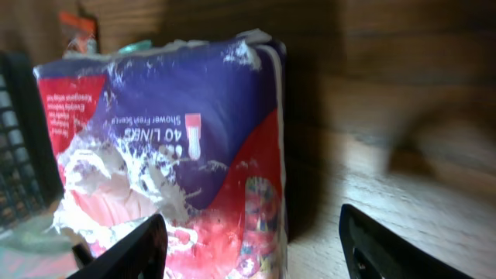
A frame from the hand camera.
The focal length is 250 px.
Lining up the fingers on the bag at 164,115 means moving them 0.03 meters to the left and 0.04 meters up.
